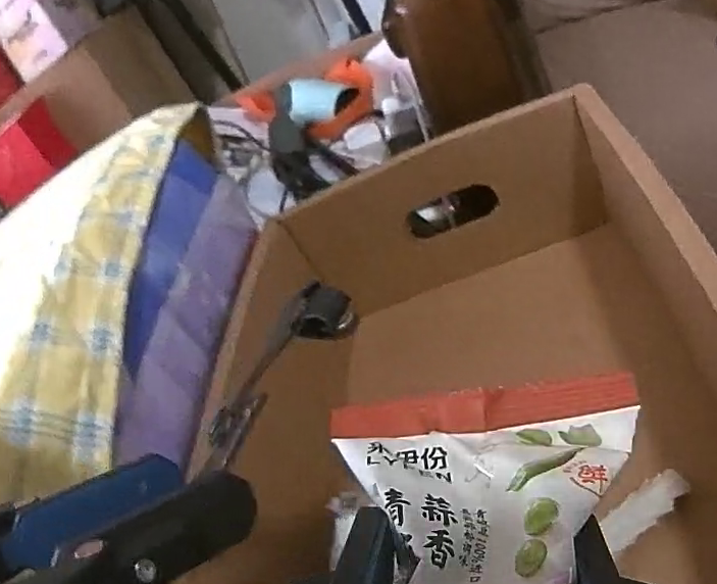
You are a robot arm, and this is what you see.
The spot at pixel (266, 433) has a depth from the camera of 12.9 inches.
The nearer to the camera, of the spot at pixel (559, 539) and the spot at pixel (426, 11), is the spot at pixel (559, 539).
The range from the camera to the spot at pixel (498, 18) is 15.9 inches.
